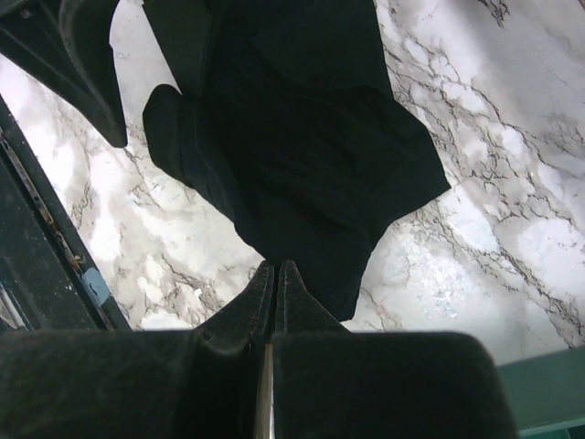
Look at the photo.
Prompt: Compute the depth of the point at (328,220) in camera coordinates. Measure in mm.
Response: It's about 267 millimeters away.

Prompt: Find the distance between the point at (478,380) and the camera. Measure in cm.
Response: About 3.1 centimeters from the camera.

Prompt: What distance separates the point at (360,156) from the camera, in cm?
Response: I'd estimate 25.9 centimeters.

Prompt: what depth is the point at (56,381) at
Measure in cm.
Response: Maybe 3.1 centimeters.

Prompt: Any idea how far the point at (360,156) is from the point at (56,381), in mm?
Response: That's roughly 245 millimeters.

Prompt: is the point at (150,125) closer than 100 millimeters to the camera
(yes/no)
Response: no

